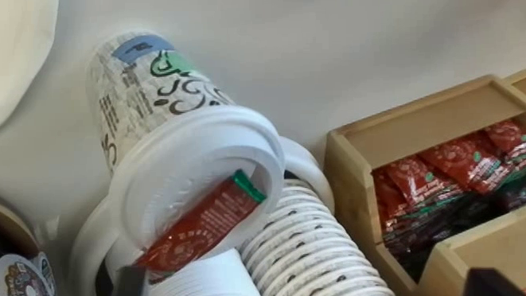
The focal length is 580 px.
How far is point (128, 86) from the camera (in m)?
0.295
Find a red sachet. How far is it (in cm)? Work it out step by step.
Pixel: (465, 160)
Opposite edges: (444, 143), (500, 184)
Size in pixels = sqrt((500 - 444)^2 + (184 - 143)^2) = 69 px
Physical size ≈ 5.5 cm
Depth = focal length * physical size / size in pixels = 580 * 5.5 / 69 = 46.2 cm
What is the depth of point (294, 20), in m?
0.377
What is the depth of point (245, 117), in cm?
26.4
